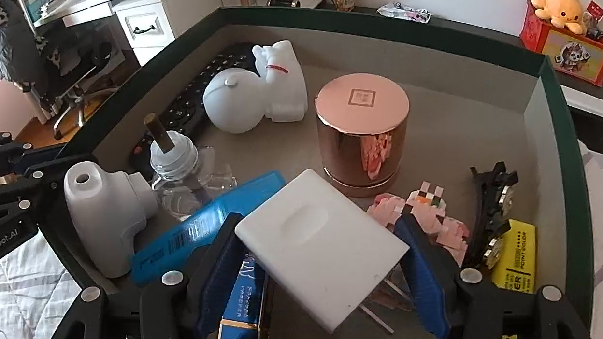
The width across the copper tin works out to 4.2 centimetres.
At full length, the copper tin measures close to 6.6 centimetres.
